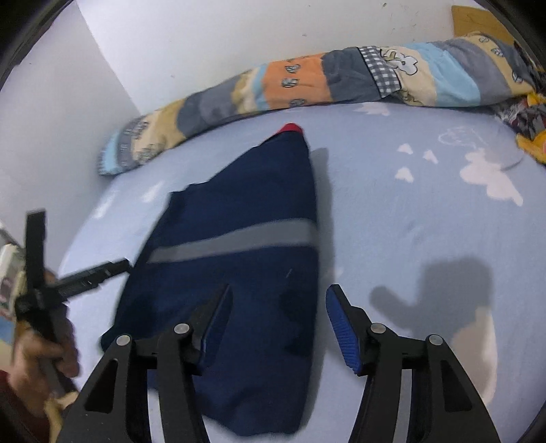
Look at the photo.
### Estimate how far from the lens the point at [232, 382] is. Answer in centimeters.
Approx. 12.8 cm.

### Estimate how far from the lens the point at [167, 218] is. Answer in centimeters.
Approx. 27.6 cm.

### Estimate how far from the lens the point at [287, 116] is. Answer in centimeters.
Approx. 46.6 cm.

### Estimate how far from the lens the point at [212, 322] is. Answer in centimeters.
Approx. 7.8 cm.

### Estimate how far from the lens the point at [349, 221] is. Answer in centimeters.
Approx. 23.0 cm.

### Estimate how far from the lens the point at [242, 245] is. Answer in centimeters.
Approx. 19.5 cm.

